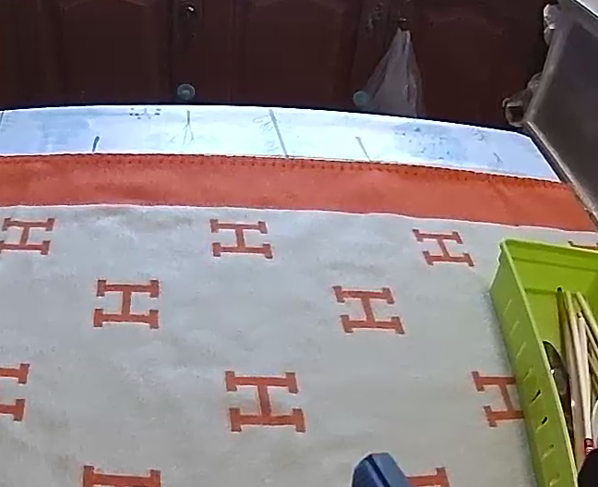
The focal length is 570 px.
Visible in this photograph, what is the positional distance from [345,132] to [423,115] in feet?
2.132

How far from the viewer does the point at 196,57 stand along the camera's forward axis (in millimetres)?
1046

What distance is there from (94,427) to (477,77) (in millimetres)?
1107

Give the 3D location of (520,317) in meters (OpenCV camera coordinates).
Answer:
(0.160, 0.048, 0.383)

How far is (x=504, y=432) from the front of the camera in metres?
0.351

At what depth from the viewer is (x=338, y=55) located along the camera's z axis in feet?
3.589

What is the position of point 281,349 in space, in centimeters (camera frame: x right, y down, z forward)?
(-1.1, 7.0, 37.4)

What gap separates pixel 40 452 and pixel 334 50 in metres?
0.971

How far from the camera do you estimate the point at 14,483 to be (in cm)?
27.1

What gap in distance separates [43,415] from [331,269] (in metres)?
0.236

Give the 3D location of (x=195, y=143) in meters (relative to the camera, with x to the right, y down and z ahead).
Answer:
(-0.099, -0.098, 0.545)

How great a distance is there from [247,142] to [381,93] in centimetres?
65.0

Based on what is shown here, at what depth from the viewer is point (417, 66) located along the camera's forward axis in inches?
44.35

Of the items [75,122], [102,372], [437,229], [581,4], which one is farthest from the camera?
[581,4]

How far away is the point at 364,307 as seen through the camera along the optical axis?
16.24 inches

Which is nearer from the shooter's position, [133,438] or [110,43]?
[133,438]

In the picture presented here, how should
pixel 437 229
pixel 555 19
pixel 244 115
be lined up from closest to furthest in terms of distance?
pixel 437 229
pixel 244 115
pixel 555 19

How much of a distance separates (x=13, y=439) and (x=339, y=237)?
291 mm

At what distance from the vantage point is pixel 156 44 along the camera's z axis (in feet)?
3.314

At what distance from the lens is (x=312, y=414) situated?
1.119 ft

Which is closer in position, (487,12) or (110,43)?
(110,43)

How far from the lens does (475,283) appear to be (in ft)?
1.480

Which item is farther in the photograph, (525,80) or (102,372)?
(525,80)
